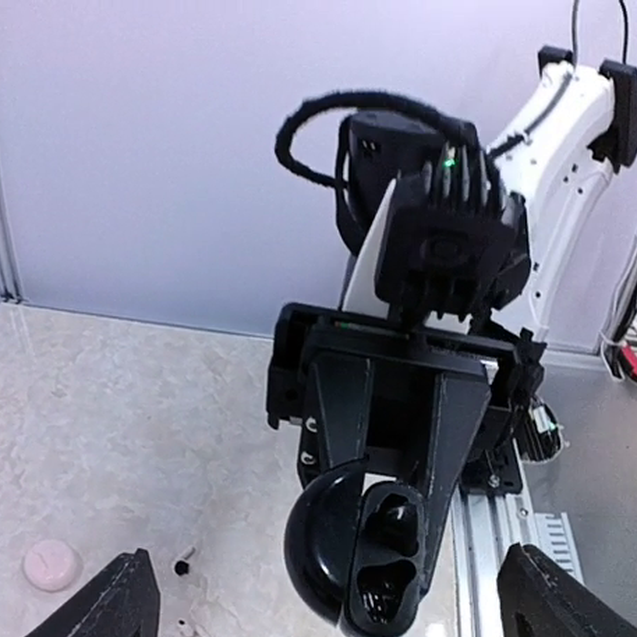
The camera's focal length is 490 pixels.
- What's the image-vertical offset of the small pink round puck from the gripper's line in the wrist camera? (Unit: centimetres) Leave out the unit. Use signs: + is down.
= 24.2
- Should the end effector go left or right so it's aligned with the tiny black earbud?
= left
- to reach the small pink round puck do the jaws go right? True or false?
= false
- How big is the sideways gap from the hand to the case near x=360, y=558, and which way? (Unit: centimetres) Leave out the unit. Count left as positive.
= -0.9
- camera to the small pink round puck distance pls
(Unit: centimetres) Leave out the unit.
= 34.8
